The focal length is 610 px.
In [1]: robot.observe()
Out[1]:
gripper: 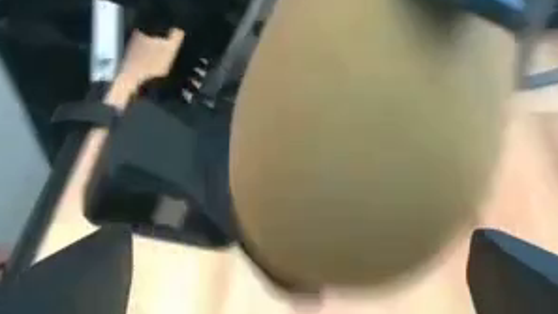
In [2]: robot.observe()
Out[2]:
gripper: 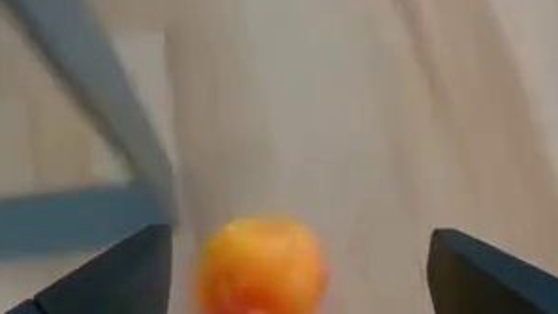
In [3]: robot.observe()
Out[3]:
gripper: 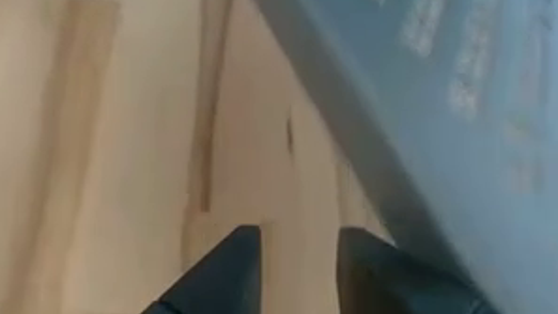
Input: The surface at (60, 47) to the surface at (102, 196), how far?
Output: Roughly 9 centimetres.
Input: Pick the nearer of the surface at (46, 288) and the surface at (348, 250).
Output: The surface at (348, 250).
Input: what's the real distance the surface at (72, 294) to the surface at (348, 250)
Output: Roughly 15 centimetres.
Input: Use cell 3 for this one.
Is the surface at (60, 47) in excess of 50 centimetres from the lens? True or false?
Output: False.
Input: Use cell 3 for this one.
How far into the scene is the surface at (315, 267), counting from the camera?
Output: Roughly 26 centimetres.
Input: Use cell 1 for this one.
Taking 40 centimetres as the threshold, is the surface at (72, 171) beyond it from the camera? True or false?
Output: True.
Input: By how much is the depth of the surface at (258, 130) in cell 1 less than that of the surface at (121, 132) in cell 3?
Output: 16 centimetres.
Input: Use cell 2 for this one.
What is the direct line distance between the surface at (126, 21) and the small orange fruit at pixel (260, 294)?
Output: Roughly 9 centimetres.
